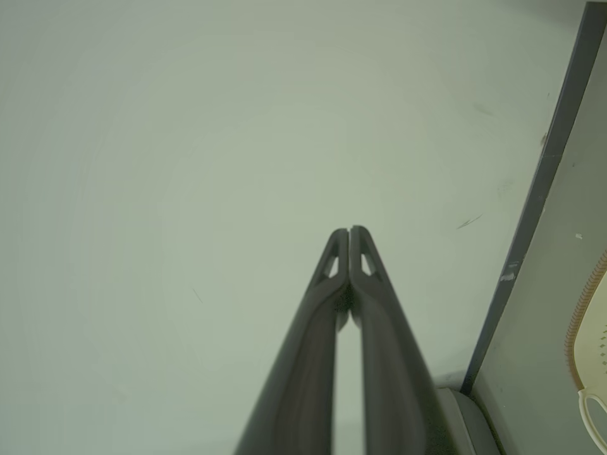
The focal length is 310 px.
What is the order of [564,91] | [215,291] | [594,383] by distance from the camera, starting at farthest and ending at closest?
[215,291] → [564,91] → [594,383]

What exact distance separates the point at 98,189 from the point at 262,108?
30.2 cm

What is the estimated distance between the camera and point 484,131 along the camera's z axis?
53.9 cm

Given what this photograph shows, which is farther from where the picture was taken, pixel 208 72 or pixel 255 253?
pixel 255 253

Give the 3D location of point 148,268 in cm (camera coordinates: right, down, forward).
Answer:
(-29.8, 8.0, 63.4)

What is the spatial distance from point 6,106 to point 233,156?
31.2 centimetres

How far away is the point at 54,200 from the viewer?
54.2 centimetres

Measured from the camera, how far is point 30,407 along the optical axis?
72.5 centimetres

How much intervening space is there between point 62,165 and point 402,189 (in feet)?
1.859

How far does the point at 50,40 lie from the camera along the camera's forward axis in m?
0.408

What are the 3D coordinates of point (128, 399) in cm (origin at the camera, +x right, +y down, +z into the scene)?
(-40.2, 39.5, 74.7)

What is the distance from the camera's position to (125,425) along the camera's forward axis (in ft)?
2.587

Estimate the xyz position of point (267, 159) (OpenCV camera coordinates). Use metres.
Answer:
(-0.058, -0.115, 0.532)

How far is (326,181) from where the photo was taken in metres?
0.563

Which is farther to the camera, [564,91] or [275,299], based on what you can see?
[275,299]

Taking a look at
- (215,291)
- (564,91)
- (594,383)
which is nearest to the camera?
(594,383)

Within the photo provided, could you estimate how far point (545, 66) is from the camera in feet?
1.540

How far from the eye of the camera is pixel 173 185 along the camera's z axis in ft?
1.776

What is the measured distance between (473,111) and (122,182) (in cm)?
60.6

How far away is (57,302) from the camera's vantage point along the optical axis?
647 mm

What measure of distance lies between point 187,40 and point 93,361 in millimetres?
651

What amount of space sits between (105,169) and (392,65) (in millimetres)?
476

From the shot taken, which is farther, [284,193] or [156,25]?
[284,193]
